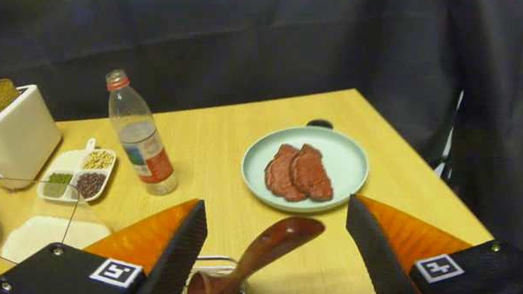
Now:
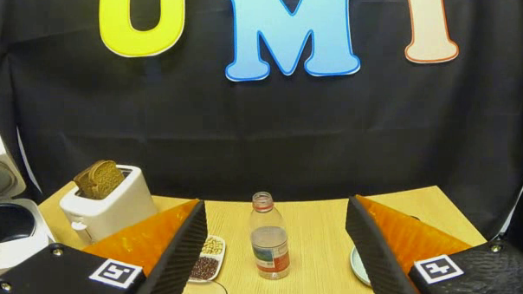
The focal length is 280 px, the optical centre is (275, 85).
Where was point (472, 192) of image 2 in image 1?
[402, 104]
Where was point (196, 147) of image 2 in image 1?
[97, 63]
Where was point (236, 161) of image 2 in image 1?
[135, 73]
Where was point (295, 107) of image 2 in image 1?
[190, 7]
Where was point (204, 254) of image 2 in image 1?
[95, 170]
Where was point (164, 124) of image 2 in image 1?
[67, 45]
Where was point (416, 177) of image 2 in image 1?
[329, 78]
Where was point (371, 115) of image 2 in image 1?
[269, 13]
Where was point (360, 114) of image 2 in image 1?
[257, 12]
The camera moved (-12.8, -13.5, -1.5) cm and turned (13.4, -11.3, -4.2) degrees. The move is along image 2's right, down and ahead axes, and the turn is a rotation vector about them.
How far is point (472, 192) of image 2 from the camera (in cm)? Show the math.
Same point in image 1: (402, 104)
Lens distortion: too large to triangulate
Depth by eye: about 72.2 cm
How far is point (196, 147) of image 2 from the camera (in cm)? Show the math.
Same point in image 1: (97, 63)
Lens distortion: too large to triangulate
Depth by eye: about 76.2 cm
